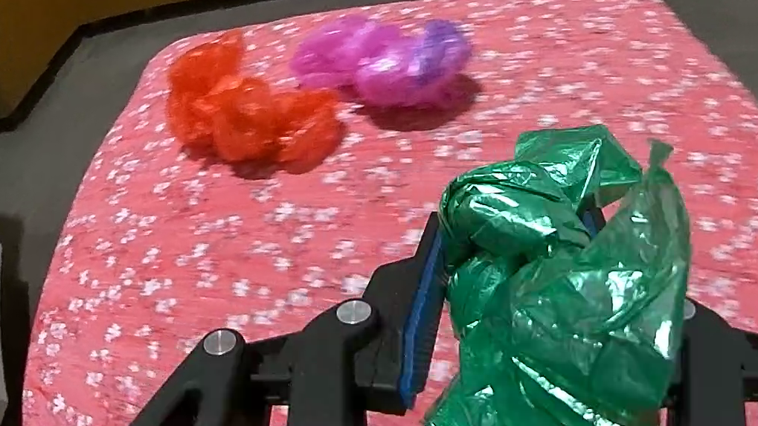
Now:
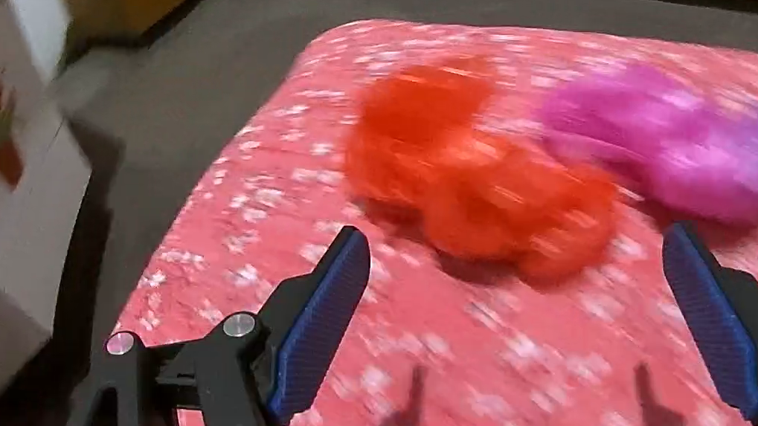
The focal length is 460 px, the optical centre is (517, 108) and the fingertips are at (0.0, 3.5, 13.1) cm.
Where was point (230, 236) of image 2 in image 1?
[110, 196]
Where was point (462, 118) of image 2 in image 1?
[227, 70]
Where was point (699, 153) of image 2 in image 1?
[380, 62]
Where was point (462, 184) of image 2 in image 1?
[227, 108]
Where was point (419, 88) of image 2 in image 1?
[198, 58]
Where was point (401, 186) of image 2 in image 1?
[200, 124]
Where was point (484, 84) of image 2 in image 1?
[238, 47]
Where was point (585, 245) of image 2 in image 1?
[314, 137]
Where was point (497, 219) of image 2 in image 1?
[251, 127]
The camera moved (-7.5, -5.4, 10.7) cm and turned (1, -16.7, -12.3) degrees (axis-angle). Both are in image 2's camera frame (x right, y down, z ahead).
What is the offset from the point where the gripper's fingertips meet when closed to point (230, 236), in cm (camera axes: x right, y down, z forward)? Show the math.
Same point in image 1: (110, 196)
Lens distortion: too large to triangulate
Depth ≈ 19.6 cm
Right of the camera ≈ -14.7 cm
Down from the camera ≈ 6.6 cm
Offset = (right, down, depth) - fingertips = (-14.7, 6.6, 19.6) - (0.0, 3.5, 13.1) = (-14.7, 3.1, 6.5) cm
Between the fingers? no
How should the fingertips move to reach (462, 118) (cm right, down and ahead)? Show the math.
Same point in image 1: (227, 70)
Lens distortion: too large to triangulate
Depth ≈ 18.4 cm
Right of the camera = (x - centre x) × depth / focal length = (462 - 517) × 18.4 / 460 = -2.2 cm
Down from the camera = (y - centre y) × depth / focal length = (118 - 108) × 18.4 / 460 = 0.4 cm
Offset = (right, down, depth) - fingertips = (-2.2, 0.4, 18.4) - (0.0, 3.5, 13.1) = (-2.2, -3.1, 5.3) cm
Between the fingers? no
